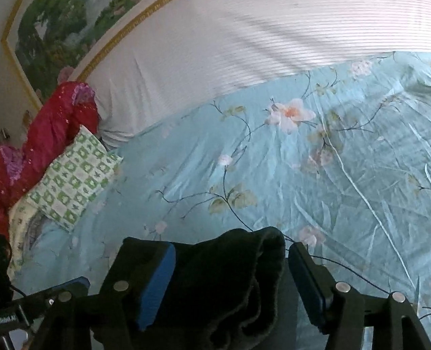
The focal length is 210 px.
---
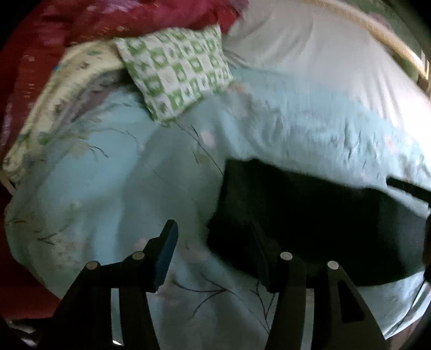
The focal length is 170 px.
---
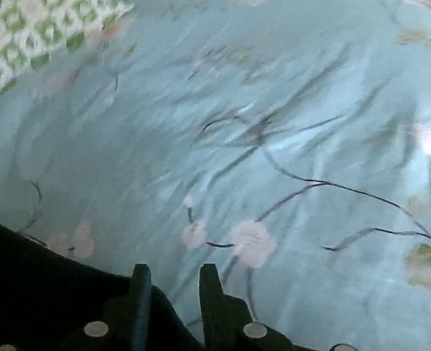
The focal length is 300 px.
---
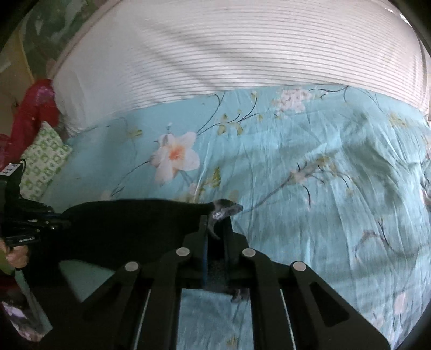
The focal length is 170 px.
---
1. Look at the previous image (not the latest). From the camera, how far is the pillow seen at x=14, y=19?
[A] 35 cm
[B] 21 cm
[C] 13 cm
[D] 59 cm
A
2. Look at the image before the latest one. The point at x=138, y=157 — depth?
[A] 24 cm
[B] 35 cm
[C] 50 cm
A
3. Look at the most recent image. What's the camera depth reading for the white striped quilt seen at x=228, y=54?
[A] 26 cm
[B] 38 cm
A
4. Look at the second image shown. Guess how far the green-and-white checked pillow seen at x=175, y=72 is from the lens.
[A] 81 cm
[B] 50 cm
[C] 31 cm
C
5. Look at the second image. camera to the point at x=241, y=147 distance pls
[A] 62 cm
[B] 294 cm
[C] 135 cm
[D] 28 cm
D
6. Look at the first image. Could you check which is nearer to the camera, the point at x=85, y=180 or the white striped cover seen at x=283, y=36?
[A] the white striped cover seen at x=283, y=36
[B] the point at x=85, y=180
A
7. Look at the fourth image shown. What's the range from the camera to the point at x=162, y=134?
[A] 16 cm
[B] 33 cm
B
